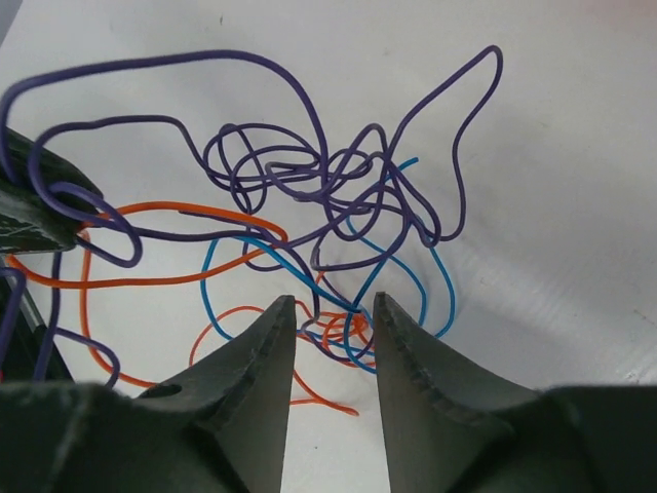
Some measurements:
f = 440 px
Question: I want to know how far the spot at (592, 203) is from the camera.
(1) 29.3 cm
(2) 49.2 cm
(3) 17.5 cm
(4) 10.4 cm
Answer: (3)

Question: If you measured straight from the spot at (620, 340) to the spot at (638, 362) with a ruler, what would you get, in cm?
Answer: 0.9 cm.

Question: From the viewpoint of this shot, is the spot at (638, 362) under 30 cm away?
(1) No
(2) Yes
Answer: (2)

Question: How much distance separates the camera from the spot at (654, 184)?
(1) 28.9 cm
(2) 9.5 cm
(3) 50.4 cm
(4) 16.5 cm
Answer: (4)

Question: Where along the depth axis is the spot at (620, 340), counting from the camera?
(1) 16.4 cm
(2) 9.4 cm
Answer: (1)

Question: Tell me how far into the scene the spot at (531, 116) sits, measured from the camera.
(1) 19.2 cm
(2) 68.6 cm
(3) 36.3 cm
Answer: (1)

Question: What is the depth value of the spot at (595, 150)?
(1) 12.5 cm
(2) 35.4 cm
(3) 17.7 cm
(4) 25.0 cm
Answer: (3)

